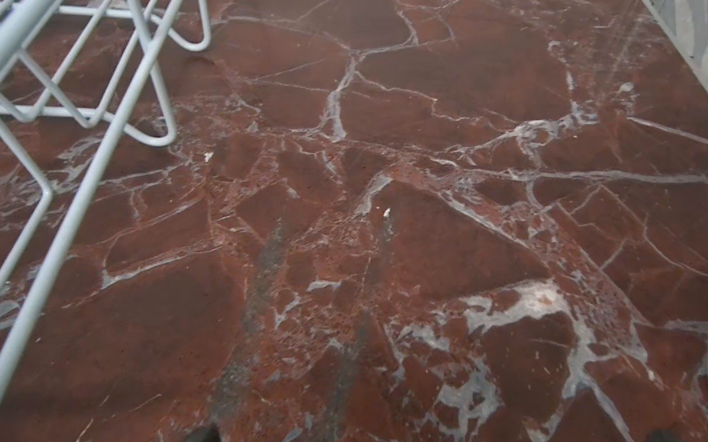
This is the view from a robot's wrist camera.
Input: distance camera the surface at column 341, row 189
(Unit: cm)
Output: About 23.1 centimetres.
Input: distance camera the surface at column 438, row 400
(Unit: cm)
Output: About 17.1 centimetres.
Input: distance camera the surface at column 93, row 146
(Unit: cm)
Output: About 25.1 centimetres.
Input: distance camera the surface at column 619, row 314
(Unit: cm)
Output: About 18.6 centimetres.
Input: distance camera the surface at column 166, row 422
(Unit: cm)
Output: About 17.3 centimetres.
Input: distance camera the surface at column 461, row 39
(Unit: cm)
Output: About 30.7 centimetres.
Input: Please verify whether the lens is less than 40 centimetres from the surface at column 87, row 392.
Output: Yes.
